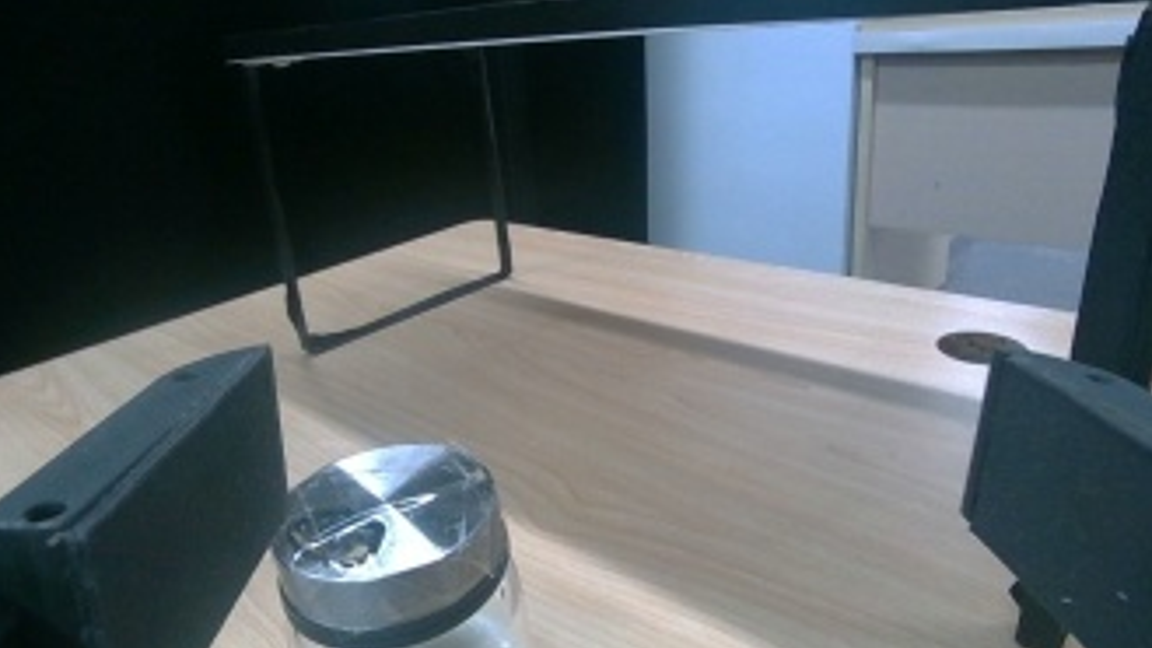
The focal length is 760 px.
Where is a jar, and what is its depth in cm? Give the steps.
Position in the image: (404, 593)
Edges: (289, 616), (518, 586)
Size in pixels = sqrt((518 - 289)**2 + (616 - 586)**2) = 231 px
True size ~ 6.3 cm
Depth = focal length * true size / size in pixels = 760 * 6.3 / 231 = 20.7 cm
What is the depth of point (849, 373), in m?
0.548
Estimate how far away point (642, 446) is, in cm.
47.1
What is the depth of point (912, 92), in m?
1.681
